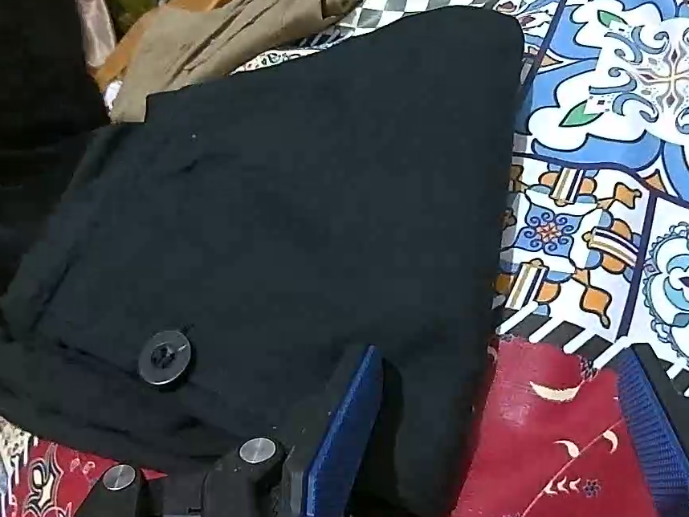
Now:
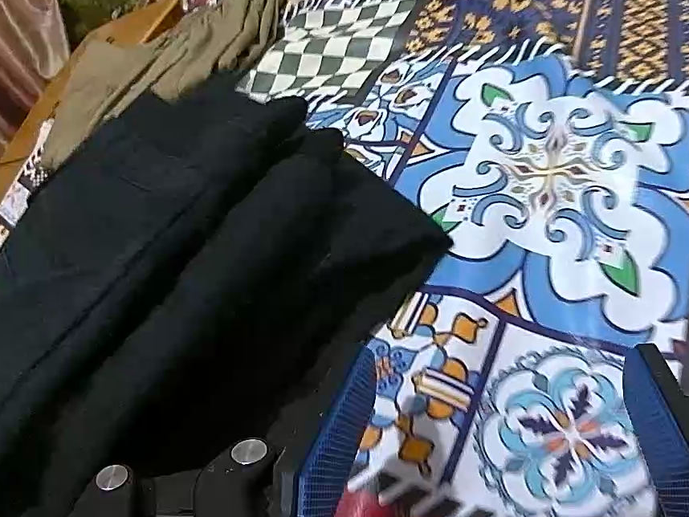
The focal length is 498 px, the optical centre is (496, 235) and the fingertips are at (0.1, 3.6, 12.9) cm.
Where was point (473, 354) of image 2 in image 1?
[634, 218]
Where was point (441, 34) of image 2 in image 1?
out of view
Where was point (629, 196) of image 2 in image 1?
out of view
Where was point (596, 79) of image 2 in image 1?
out of view
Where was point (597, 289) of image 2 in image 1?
out of view
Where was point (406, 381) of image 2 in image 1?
[577, 240]
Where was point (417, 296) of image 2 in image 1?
[573, 172]
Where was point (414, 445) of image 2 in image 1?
[594, 297]
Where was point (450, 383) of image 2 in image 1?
[618, 241]
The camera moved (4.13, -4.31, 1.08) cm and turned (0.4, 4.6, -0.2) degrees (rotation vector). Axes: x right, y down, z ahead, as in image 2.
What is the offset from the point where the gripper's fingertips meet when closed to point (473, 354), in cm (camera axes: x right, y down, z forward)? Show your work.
Match in image 1: (634, 218)
Lens distortion: small
Corrected for the turn = (634, 218) rotated by (-0.4, -4.6, 0.2) degrees = (592, 222)
Disparity in y = 222 - 354 = -132 px
Pixels from centre = 222 - 235 = -13 px
Depth = (focal length * move down - pixels from centre * move ahead) / disparity = (498 * (-4.31) - (-13) * 1.08) / (-132) = (-2146.38 - (-14.04)) / (-132) = -2132.34 / (-132) = 16.2 cm
Right of the camera = (x - centre x) * depth / focal length = (473 - 496) * 16.2 / 498 = -0.7 cm
Down from the camera = (y - centre y) * depth / focal length = (354 - 235) * 16.2 / 498 = 3.9 cm
From the fingertips = (right, down, depth) - fingertips = (-0.7, 3.9, 16.2) - (0.1, 3.6, 12.9) = (-0.8, 0.3, 3.3) cm
If I closed now, would that point be between the fingertips? no
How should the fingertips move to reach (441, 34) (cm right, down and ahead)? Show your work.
Match in image 1: out of view, so can't triangulate
Depth ≈ 26.9 cm
Right of the camera ≈ -3.1 cm
Down from the camera ≈ -11.5 cm
From the fingertips = (right, down, depth) - fingertips = (-3.1, -11.5, 26.9) - (0.1, 3.6, 12.9) = (-3.2, -15.1, 14.0) cm
If I closed now, would that point be between the fingertips? no
